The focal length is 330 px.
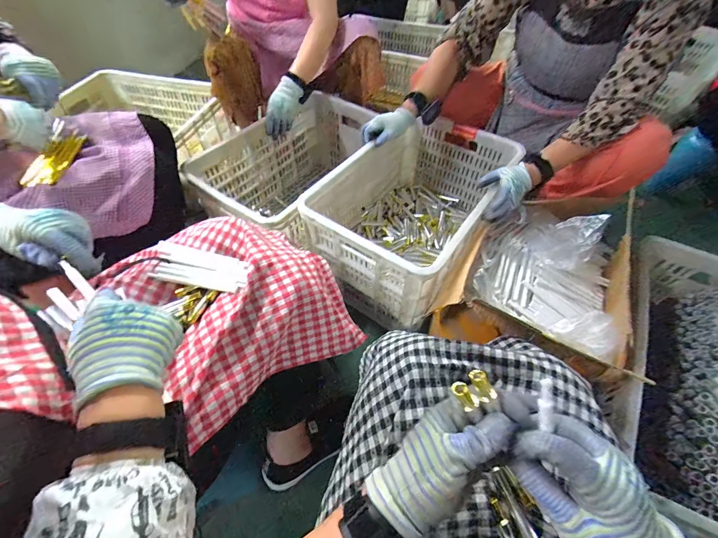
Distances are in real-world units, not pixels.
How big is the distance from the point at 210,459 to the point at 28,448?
43.6 centimetres

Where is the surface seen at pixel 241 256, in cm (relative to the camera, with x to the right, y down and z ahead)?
(-20.4, -2.2, 57.6)

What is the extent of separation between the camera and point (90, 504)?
240 mm

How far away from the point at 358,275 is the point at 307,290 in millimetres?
264

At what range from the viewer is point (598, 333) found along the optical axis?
552 millimetres

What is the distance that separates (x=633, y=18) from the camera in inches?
25.53

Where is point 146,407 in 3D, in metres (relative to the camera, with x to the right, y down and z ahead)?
(-0.195, 0.127, 0.304)

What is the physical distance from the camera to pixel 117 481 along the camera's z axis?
25.7cm

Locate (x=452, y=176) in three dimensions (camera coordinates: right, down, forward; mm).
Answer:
(295, -292, 1050)

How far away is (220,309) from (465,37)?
2.733 ft

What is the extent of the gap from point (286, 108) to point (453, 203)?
23.38 inches

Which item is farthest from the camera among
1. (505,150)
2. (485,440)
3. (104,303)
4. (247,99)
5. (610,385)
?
(247,99)

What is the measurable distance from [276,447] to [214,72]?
0.978m

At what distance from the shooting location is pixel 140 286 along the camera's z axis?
0.529 metres

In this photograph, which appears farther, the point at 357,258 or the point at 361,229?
the point at 361,229

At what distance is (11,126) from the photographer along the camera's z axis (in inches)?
22.31

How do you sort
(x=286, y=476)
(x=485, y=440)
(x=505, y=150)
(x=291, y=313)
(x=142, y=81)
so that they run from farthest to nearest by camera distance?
(x=142, y=81) → (x=505, y=150) → (x=286, y=476) → (x=291, y=313) → (x=485, y=440)

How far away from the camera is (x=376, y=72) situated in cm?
109.5

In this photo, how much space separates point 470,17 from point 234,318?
0.880m

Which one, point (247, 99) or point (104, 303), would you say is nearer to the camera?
point (104, 303)

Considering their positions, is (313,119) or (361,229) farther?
(313,119)

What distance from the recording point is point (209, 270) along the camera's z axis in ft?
1.780

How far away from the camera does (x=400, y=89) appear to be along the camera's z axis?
132.8 cm
